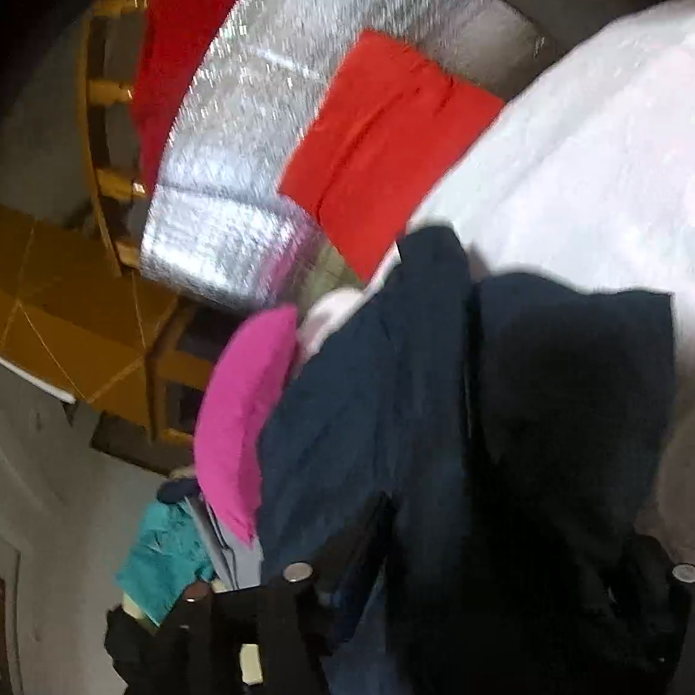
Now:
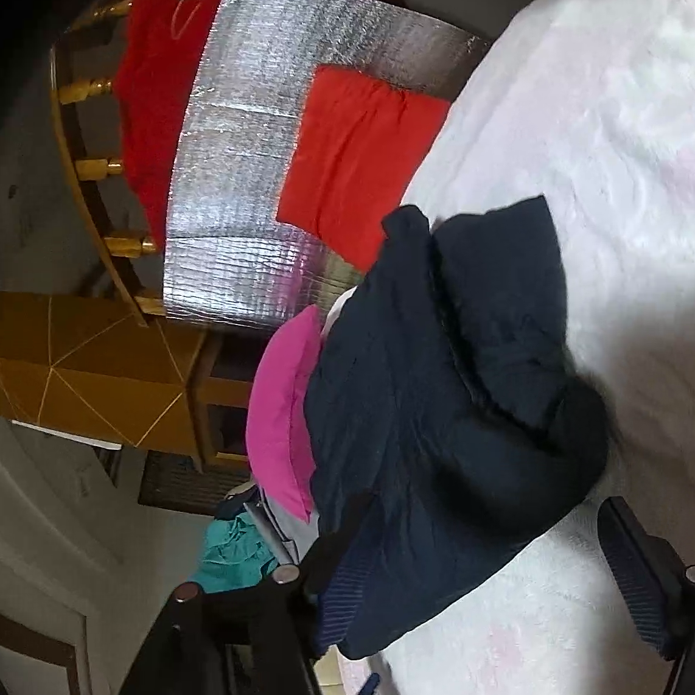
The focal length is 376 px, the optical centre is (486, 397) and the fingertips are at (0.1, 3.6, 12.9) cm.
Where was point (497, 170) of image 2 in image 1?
[587, 207]
